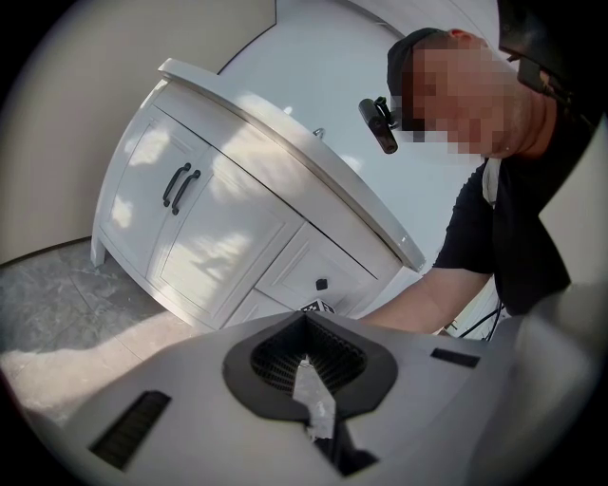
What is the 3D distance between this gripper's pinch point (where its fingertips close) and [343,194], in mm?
277

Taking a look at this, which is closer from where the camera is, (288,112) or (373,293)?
(373,293)

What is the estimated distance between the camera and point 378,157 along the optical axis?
78.3cm

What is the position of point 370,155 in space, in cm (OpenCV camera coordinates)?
(41.0, -54.3, 77.5)

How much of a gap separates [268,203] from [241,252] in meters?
0.137

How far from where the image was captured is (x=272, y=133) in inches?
10.33

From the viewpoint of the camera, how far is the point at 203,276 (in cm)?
34.1

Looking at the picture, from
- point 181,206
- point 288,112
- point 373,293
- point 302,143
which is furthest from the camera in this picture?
point 288,112

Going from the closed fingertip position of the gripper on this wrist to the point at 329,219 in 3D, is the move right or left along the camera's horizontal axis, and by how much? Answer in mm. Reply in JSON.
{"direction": "right", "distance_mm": 52}

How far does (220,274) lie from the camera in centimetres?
34.7

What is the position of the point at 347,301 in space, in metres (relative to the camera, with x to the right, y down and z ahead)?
(0.131, 0.186, 0.420)

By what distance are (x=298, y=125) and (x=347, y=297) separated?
46.7 cm

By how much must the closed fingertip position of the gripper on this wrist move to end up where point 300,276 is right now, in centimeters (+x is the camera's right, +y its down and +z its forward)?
(-2.0, 4.0, 27.0)

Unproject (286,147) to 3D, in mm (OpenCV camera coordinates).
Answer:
(-42, -211, 286)

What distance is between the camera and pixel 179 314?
35.4cm

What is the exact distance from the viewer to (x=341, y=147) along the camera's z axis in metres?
0.743

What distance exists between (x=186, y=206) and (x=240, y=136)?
0.215m

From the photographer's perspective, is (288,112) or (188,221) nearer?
(188,221)

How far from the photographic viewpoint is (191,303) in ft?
1.153

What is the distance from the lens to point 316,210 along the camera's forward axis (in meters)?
0.345

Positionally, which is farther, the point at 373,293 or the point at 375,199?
the point at 373,293

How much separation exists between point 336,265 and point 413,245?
0.228 metres

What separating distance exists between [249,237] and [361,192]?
283 mm

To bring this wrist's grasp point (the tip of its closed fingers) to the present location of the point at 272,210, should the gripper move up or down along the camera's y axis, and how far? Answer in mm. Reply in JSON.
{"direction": "up", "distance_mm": 128}

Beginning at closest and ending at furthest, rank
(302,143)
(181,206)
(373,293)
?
(302,143)
(181,206)
(373,293)

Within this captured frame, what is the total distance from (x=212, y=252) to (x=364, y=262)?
0.415m

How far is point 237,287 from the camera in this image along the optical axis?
36.1cm
